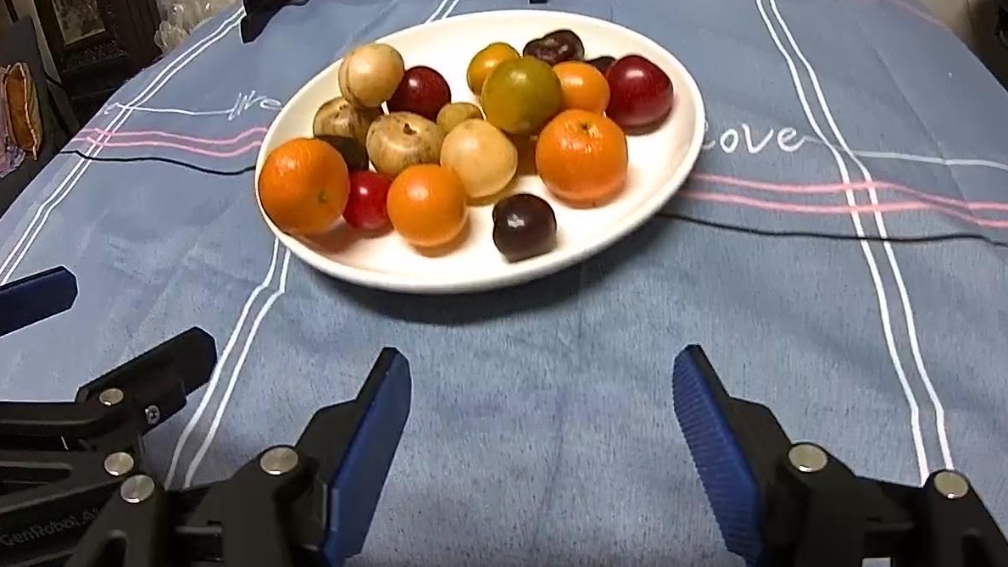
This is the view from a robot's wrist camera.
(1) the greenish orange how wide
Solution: Around 4.1 centimetres, I'd say.
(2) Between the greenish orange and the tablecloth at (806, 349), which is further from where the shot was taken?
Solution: The greenish orange, it's more distant.
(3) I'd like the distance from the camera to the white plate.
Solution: 22.3 centimetres, roughly.
